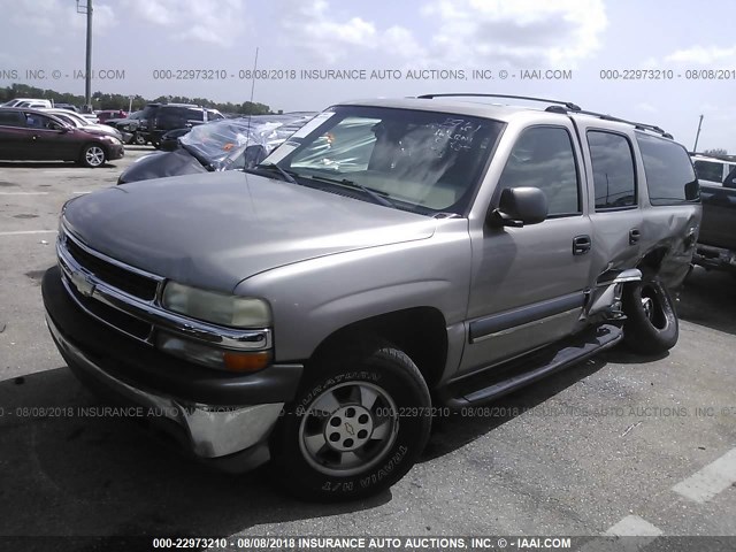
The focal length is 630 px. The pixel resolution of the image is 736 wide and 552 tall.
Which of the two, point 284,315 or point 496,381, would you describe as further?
point 496,381

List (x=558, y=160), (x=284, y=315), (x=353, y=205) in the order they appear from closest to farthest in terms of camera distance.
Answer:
(x=284, y=315) < (x=353, y=205) < (x=558, y=160)

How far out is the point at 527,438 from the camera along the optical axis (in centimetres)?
378

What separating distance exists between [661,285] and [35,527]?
4.91 m

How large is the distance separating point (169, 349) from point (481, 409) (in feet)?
7.32

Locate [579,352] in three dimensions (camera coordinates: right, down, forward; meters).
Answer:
(1.44, 0.52, 4.28)

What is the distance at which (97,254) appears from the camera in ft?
9.15

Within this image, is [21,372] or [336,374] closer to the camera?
[336,374]

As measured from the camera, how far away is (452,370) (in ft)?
10.7

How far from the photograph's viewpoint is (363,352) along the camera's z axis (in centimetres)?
278

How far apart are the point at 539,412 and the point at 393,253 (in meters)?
1.93

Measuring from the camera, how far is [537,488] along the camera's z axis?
3283mm

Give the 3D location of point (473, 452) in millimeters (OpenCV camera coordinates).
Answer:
(595, 999, 3553)

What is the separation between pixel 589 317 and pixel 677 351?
1.98 m

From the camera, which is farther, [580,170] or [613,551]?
[580,170]

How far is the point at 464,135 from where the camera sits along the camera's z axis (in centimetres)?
356

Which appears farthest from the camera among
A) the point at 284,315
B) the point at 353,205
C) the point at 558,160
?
the point at 558,160

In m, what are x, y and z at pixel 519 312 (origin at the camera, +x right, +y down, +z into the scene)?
(0.85, 0.20, 3.53)

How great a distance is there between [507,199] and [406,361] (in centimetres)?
99

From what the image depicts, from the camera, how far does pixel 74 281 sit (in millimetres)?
2959

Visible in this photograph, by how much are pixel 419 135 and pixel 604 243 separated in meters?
1.47

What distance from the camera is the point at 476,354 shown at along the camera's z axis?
11.0 ft

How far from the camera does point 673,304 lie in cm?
559
